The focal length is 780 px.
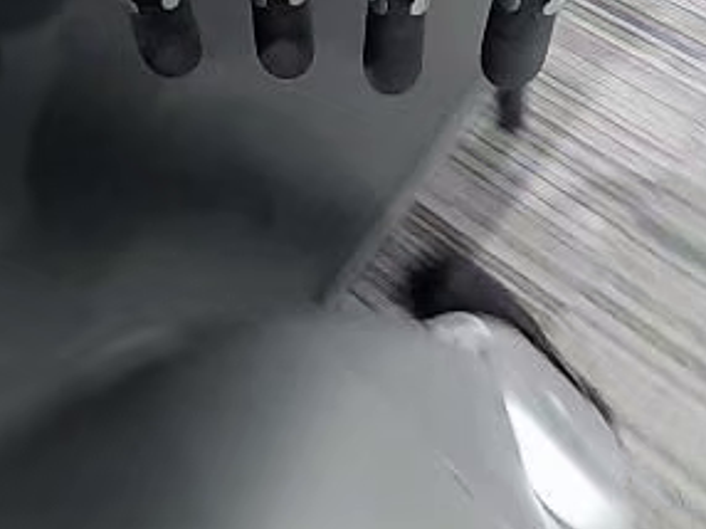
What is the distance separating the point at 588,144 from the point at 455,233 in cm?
12.8

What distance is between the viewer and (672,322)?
1.919ft

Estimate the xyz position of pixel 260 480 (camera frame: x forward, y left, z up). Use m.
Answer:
(0.182, 0.022, -0.050)

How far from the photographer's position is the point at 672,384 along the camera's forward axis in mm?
576

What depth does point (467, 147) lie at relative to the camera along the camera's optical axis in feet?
2.148

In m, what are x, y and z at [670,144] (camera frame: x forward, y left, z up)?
(0.615, -0.248, 0.094)

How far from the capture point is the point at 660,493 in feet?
1.845

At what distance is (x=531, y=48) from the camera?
16.0 cm

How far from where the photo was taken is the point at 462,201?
644mm

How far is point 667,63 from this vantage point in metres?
0.630

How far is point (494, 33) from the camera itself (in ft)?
0.522

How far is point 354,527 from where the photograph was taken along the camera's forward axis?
184 millimetres

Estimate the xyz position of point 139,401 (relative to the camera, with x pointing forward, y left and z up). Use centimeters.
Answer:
(19.8, 5.5, -3.5)
